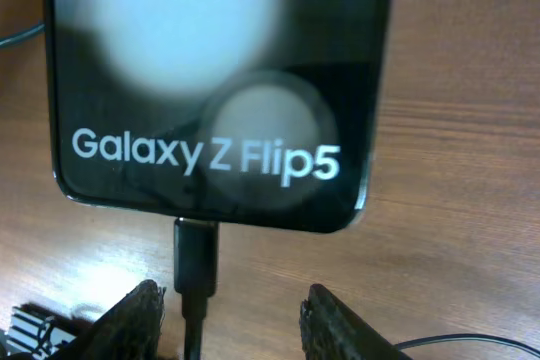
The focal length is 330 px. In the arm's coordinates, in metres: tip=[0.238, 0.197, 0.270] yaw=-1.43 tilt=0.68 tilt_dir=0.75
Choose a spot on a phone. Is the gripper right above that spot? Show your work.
Phone: at (214, 91)
Going straight down, the gripper lands at: (345, 239)
Error right in the picture ~ 0.011 m (measured in the arm's xy plane; from this camera angle, the point appears left of the landing spot)
Error up in the picture ~ 0.049 m
Picture right, in the arm's axes = (cos(yaw), sin(yaw)) = (cos(-1.43), sin(-1.43)) = (0.140, -0.990)
Picture up, in the arm's axes = (-sin(yaw), cos(yaw)) = (0.990, 0.140)
Move = error right * picture right + error up * picture up = 0.011 * (0.140, -0.990) + 0.049 * (0.990, 0.140) = (0.050, -0.004) m
Goal = tip + move = (0.238, 0.197) + (0.050, -0.004) = (0.288, 0.193) m
Length of the move = sqrt(0.050**2 + (-0.004)**2) = 0.050 m
Lined up (within 0.02 m)? 0.050 >= 0.02, so no
